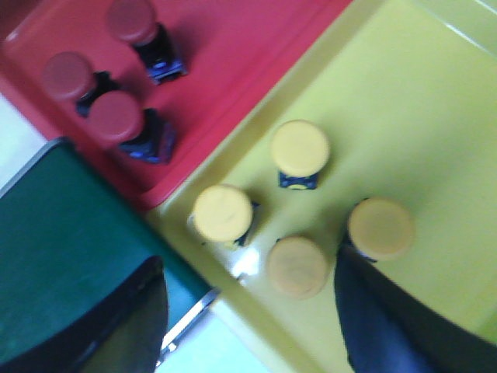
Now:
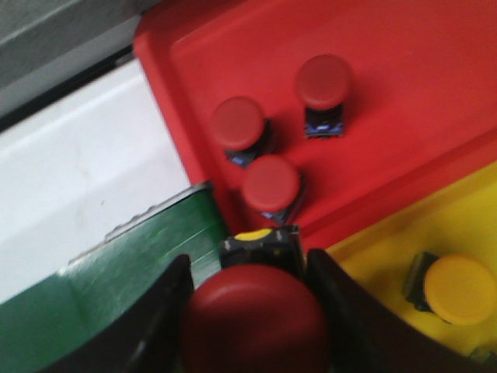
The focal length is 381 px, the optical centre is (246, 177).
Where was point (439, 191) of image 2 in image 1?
[275, 87]
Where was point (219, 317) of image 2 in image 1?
moved
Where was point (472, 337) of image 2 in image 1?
[340, 202]
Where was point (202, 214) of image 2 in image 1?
[64, 164]
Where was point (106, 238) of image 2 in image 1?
out of view
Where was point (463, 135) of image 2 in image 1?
[289, 40]
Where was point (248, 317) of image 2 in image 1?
moved
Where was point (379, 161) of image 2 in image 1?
[228, 83]
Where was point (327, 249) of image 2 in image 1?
[197, 165]
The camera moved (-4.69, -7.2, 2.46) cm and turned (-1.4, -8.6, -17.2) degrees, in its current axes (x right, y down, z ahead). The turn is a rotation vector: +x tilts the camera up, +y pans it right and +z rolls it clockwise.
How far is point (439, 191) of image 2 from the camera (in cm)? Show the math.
In image 1: (275, 87)
Lens distortion: small
With the camera's turn undone = (275, 87) rotated by (1.4, 8.6, 17.2) degrees = (361, 96)
Disparity in y = 96 − 191 = -95 px
Pixels from centre = 96 − 177 = -81 px
Depth = (focal length × move down − pixels from centre × move ahead) ÷ disparity = (381 × (-7.2) − (-81) × 2.46) ÷ (-95) = (-2743.2 − (-199.26)) ÷ (-95) = -2543.94 ÷ (-95) = 26.8 cm
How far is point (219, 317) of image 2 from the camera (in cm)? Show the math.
In image 1: it moved, so can't triangulate
Depth ≈ 8.7 cm
